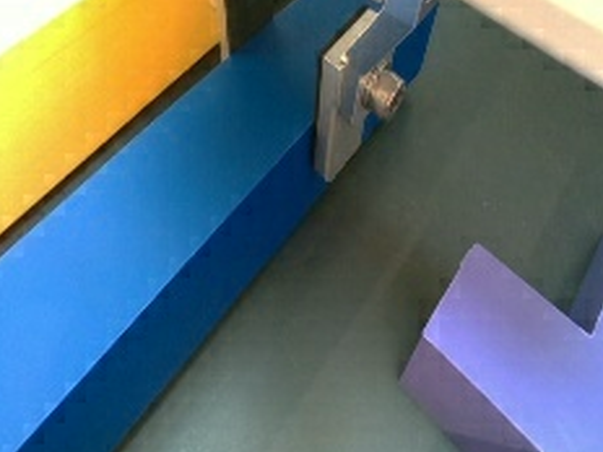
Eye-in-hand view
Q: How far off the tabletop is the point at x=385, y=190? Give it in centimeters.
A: 0.0 cm
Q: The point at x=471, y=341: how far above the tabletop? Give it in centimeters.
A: 3.0 cm
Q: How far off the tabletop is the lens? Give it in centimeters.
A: 13.5 cm
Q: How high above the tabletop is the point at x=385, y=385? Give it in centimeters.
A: 0.0 cm
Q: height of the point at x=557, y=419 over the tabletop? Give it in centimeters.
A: 3.0 cm
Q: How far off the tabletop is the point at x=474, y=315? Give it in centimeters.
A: 3.0 cm
